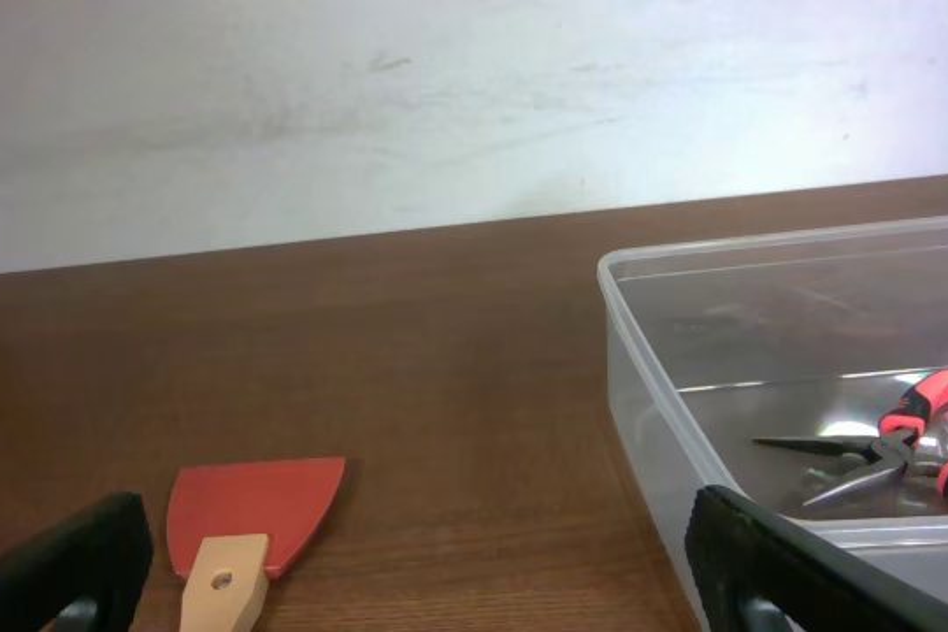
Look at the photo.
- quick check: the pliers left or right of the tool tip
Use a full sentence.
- Aligning the TCP with the pliers requires a shift to the right.
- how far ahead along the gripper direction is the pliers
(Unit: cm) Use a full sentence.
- The gripper's remaining advance to be level with the pliers is 15.2 cm.
